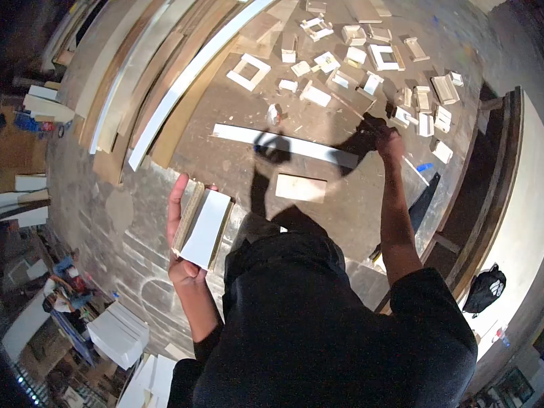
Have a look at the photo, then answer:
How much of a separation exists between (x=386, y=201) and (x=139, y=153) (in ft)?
2.660

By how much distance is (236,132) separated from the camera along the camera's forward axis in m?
0.636

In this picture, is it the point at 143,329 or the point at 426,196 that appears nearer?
the point at 426,196

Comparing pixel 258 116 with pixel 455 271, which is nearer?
pixel 258 116

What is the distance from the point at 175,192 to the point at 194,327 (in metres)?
0.244

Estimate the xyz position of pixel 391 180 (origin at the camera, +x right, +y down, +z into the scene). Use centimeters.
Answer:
(30.6, -6.0, 47.9)

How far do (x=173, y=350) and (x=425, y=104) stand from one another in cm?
274.7

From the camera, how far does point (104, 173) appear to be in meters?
0.669

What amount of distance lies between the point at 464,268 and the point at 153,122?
5.106 feet

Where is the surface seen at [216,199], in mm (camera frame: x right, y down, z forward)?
(-69, -5, 257)

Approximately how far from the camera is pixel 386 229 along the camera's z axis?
43.4 centimetres

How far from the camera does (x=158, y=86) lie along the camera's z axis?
611 millimetres

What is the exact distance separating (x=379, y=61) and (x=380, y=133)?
0.267 metres

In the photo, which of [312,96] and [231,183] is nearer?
[312,96]

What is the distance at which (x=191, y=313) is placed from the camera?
0.311 metres

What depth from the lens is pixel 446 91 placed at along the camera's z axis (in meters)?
0.482

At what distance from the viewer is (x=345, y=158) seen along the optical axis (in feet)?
1.999

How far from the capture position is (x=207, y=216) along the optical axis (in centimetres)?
24.4

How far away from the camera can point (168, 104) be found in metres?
0.608

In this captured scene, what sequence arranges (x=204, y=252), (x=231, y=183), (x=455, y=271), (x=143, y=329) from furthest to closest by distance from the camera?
1. (x=143, y=329)
2. (x=455, y=271)
3. (x=231, y=183)
4. (x=204, y=252)

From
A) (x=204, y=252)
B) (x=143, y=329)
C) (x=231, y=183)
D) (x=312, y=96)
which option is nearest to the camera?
(x=204, y=252)

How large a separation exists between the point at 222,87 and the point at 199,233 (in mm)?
572

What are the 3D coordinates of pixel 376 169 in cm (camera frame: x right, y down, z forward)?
(33.3, -11.2, 60.6)
